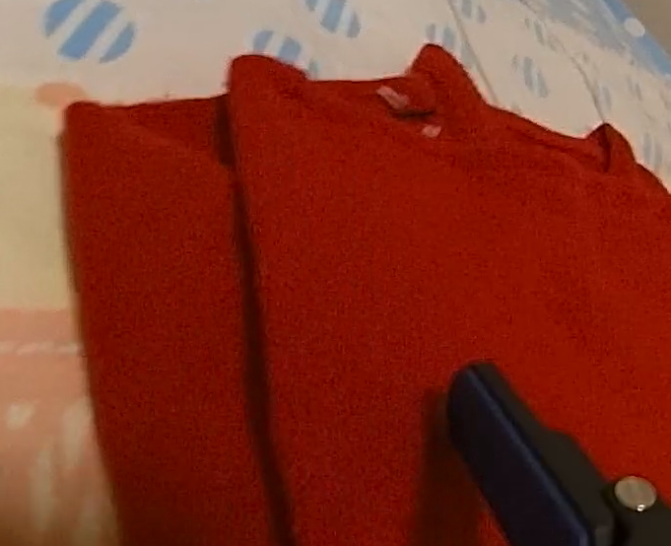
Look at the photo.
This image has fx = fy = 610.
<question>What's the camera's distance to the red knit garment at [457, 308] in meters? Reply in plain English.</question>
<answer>The red knit garment at [457, 308] lies at roughly 0.164 m from the camera.</answer>
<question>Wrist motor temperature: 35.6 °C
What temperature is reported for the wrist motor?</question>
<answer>The reported wrist motor temperature is 35.6 °C.</answer>
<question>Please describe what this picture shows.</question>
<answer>A red garment lies on a patterned fabric surface with striped blue spots, while a dark gripper finger extends over it from the lower right.</answer>
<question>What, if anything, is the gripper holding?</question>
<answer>The gripper does not appear to be holding anything.</answer>
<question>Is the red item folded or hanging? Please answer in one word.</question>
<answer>Folded</answer>
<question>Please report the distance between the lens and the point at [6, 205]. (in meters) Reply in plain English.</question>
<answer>The distance between the lens and the point at [6, 205] is 0.124 m.</answer>
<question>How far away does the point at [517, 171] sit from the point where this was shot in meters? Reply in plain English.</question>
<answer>The point at [517, 171] lies at roughly 0.234 m from the camera.</answer>
